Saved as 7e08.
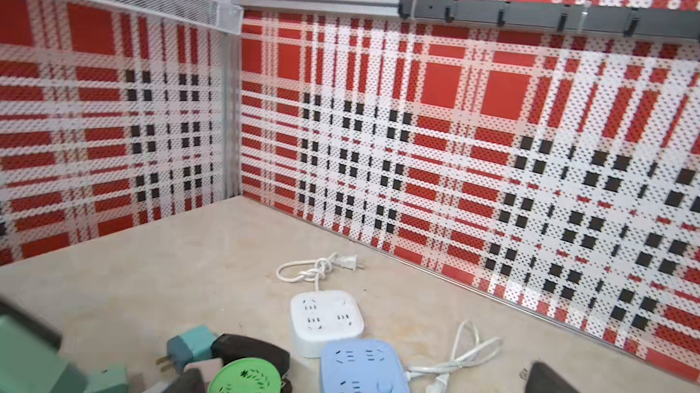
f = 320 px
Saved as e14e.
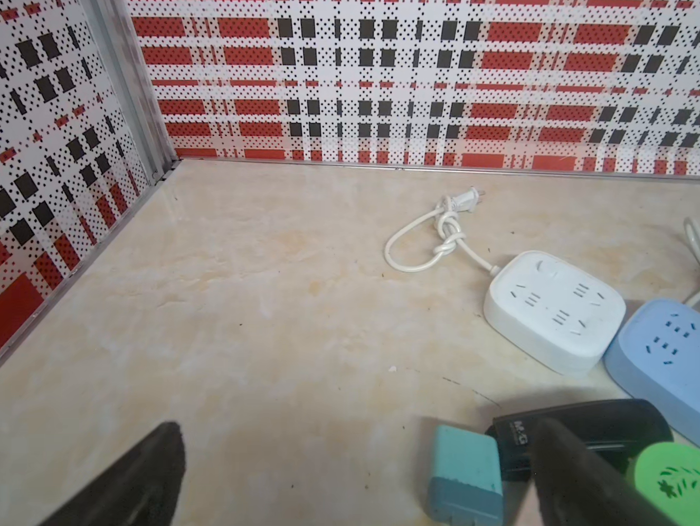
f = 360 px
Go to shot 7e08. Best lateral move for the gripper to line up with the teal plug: left.
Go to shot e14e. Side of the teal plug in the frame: right.
